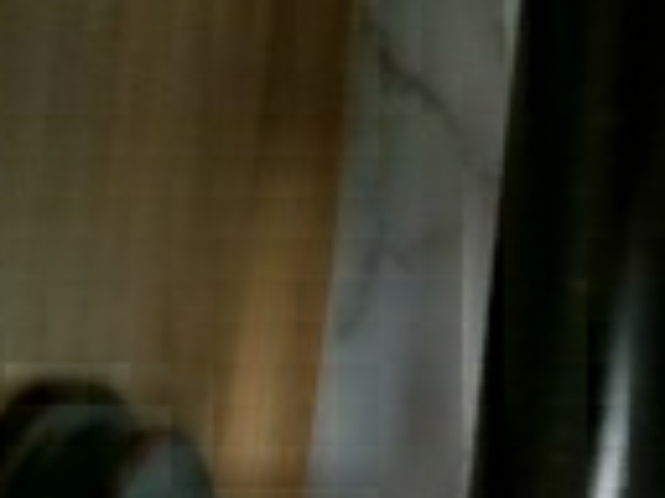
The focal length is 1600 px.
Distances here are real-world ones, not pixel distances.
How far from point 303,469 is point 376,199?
1.54 inches

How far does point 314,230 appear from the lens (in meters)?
0.22

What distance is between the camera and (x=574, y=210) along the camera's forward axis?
130 millimetres

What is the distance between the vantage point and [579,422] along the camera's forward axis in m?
0.13

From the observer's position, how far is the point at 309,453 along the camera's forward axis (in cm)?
22.5

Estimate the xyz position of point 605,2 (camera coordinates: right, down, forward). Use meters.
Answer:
(0.022, -0.020, 0.131)

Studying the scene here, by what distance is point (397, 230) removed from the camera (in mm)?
228

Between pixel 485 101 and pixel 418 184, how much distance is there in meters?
0.01

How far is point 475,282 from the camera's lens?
0.23m

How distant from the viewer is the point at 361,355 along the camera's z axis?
8.94 inches

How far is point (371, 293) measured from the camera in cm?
22.8

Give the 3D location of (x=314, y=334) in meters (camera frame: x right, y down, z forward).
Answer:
(-0.002, 0.012, 0.222)

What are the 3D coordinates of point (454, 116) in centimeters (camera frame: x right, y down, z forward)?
(1.7, -1.9, 22.9)

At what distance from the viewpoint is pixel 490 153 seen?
22.7 centimetres
